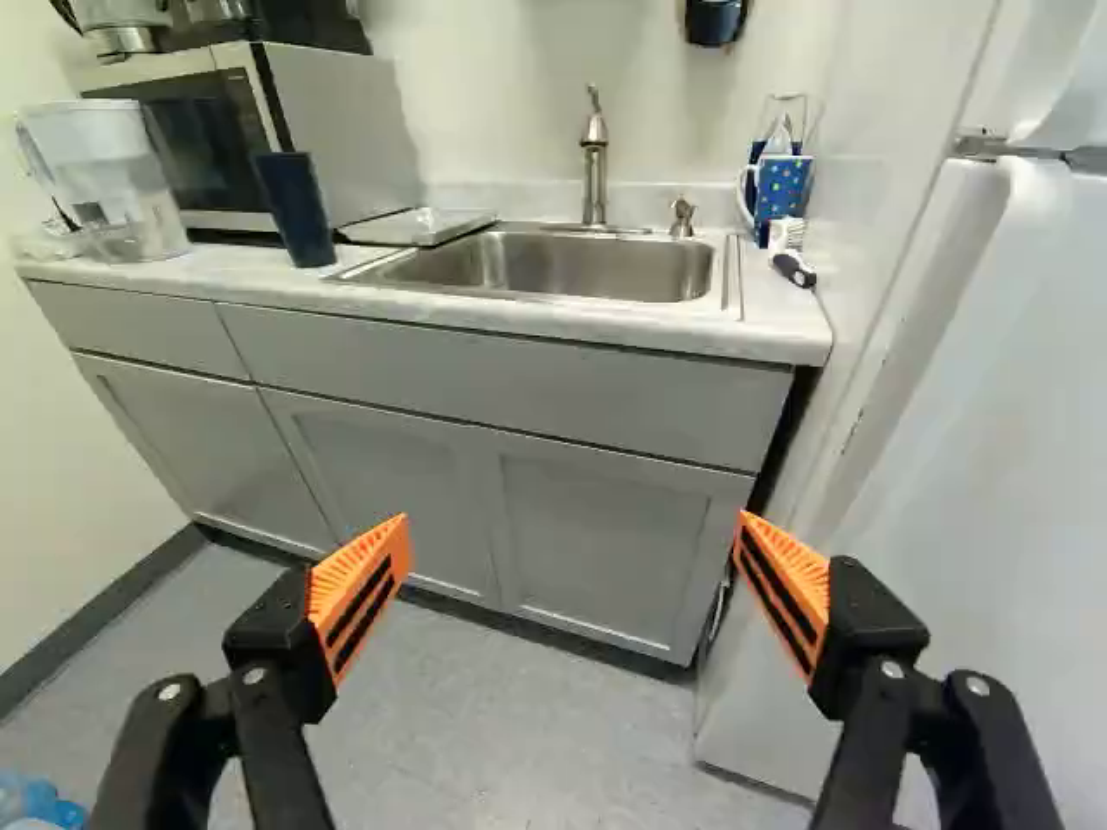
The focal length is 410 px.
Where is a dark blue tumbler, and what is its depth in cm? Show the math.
Pixel: (298, 208)
Opposite edges: (272, 216), (322, 201)
Span in pixels = √((322 - 272)² + (216 - 201)²) = 52 px
Real span ≈ 8.0 cm
Depth = focal length × real span / span in pixels = 410 × 8.0 / 52 = 63.1 cm
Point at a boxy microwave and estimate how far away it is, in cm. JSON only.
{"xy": [338, 128], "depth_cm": 79.9}
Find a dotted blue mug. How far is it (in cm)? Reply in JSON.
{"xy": [782, 189], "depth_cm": 74.4}
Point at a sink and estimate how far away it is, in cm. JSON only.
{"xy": [561, 265], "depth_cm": 94.7}
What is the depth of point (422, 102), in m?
0.986
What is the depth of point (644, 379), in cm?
54.1
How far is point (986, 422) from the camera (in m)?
0.296
